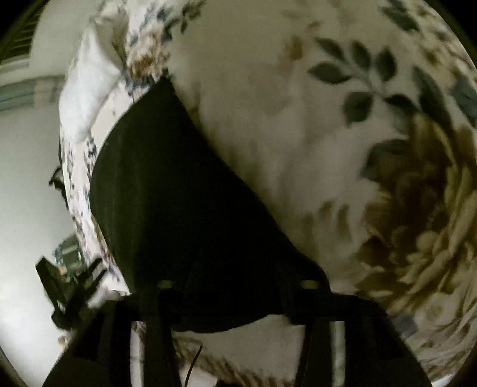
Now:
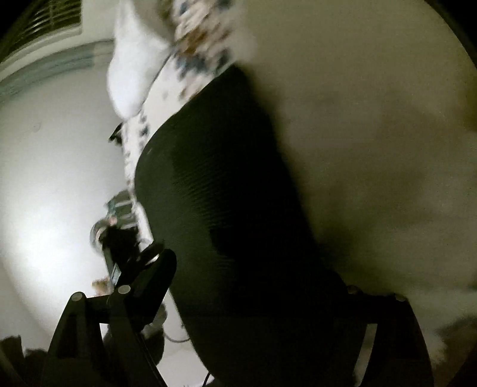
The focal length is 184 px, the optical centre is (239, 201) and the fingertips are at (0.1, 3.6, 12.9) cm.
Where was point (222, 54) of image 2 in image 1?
[161, 73]
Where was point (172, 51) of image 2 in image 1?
[122, 76]
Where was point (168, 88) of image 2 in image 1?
[116, 106]
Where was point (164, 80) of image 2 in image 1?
[113, 100]
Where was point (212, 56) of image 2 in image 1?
[154, 75]
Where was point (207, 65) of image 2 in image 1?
[149, 82]
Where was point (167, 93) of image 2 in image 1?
[116, 110]
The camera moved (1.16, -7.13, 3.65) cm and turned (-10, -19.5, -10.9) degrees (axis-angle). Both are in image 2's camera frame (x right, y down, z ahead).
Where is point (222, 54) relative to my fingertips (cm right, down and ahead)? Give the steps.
Same point in image 1: (161, 73)
Lens distortion: too large to triangulate
Depth ≈ 11.0 cm
Right of the camera ≈ -1.4 cm
Down from the camera ≈ -11.7 cm
Offset = (right, down, depth) - fingertips = (-1.4, -11.7, 11.0) - (0.1, 3.6, 12.9) = (-1.5, -15.3, -1.9) cm
Between the fingers? no
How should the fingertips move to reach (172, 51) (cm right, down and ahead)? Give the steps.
Same point in image 1: (122, 76)
Lens distortion: too large to triangulate
Depth ≈ 17.5 cm
Right of the camera ≈ -9.1 cm
Down from the camera ≈ -20.7 cm
Offset = (right, down, depth) - fingertips = (-9.1, -20.7, 17.5) - (0.1, 3.6, 12.9) = (-9.2, -24.3, 4.6) cm
Between the fingers? no
